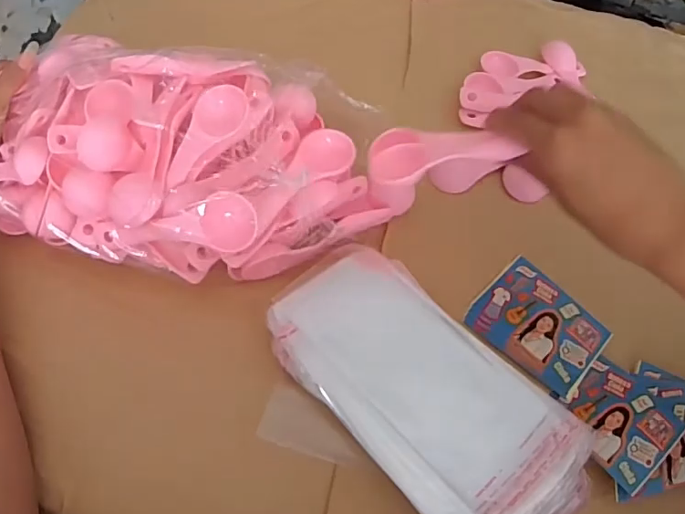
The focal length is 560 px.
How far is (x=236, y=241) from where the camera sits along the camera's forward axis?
33.1 centimetres

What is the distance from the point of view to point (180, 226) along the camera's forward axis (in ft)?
1.068

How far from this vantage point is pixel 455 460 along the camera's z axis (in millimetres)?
294

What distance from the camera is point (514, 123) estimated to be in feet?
1.045

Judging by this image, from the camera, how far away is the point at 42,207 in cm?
34.7

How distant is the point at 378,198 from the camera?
1.316 ft

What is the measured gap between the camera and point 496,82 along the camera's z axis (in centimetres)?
44.8
